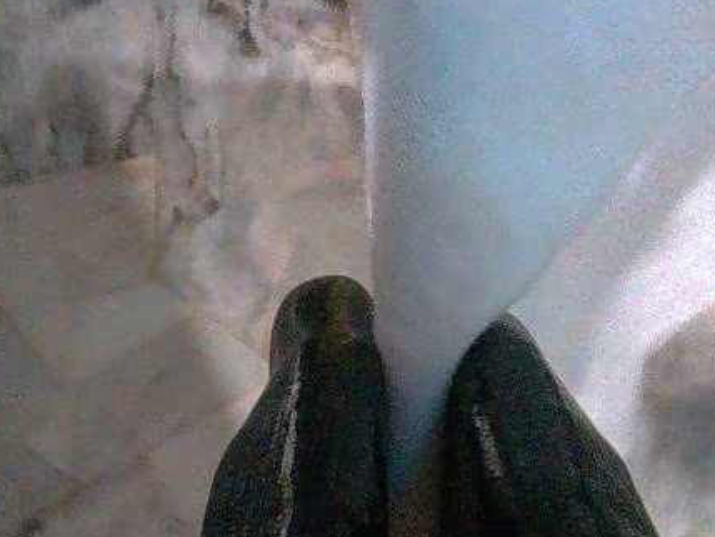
(1) Of the surface at x=180, y=215 and the surface at x=307, y=397, which lies nearer to the camera?
Solution: The closer one is the surface at x=307, y=397.
(2) From the camera, how far is the surface at x=475, y=184? (in inches)
Solution: Estimated at 2.6 inches.
(3) camera to the surface at x=154, y=245 distance pls
(in inches)
Solution: About 33.4 inches.
(4) Can you tell how far the surface at x=185, y=149 is from the camera? (in inches)
Solution: It's 35.6 inches away.
